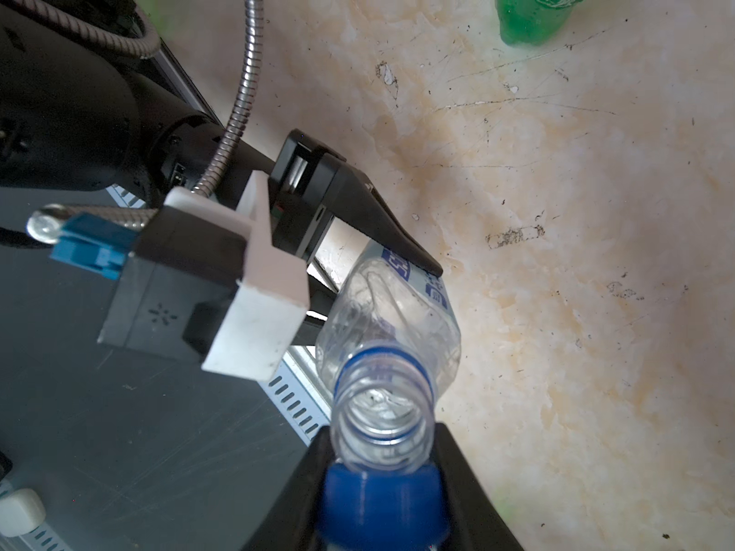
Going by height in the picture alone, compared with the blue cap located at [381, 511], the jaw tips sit higher.
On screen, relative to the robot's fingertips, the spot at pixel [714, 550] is lower.
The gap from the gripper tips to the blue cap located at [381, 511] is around 1.2 inches.
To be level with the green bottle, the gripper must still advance 9.3 inches.
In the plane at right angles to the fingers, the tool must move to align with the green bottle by 4.5 inches to the right and 5.7 inches up.
